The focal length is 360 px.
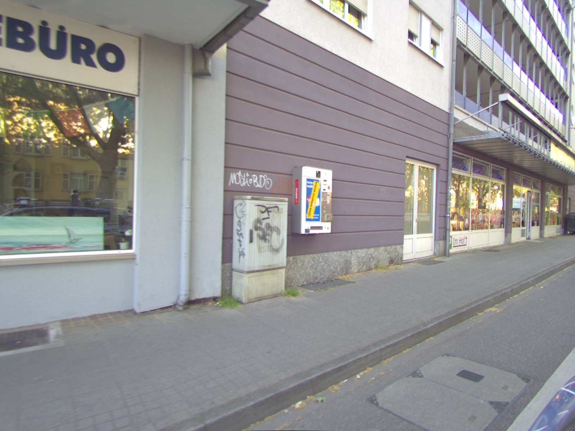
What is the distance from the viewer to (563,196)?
23.6 m

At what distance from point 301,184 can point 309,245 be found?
3.43ft

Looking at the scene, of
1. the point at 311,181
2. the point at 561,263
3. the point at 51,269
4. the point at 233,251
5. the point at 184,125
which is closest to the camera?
the point at 51,269

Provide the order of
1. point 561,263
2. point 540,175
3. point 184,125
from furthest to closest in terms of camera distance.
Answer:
1. point 540,175
2. point 561,263
3. point 184,125

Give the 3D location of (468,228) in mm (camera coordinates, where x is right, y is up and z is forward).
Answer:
(5791, -408, 11451)

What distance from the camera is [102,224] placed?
468 centimetres

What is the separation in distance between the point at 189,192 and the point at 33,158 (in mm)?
5969

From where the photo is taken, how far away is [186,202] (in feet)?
14.1

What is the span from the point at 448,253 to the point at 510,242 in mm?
6209

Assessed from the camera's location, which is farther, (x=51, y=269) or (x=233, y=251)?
(x=233, y=251)

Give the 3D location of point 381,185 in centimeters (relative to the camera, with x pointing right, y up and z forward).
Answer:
(200, 62, 758)

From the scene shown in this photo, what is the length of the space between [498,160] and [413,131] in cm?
654

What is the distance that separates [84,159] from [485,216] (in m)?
12.6

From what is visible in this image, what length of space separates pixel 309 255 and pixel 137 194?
117 inches

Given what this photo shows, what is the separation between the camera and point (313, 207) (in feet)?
18.6

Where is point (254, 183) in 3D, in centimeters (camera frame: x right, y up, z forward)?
(-48, 44, 517)

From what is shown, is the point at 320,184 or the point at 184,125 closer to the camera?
the point at 184,125

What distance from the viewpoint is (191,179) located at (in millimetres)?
4467

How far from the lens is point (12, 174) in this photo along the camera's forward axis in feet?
25.8

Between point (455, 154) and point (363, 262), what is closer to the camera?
point (363, 262)

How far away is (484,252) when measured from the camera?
1100cm

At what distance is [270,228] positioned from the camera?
16.4ft

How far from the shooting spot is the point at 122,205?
4148 mm
